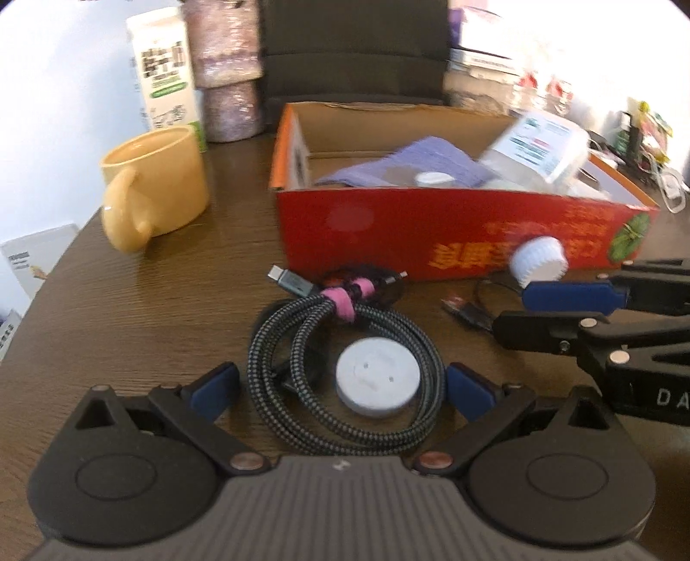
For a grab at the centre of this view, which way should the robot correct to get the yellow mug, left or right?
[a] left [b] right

[a]

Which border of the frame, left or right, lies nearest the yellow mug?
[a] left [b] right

[a]

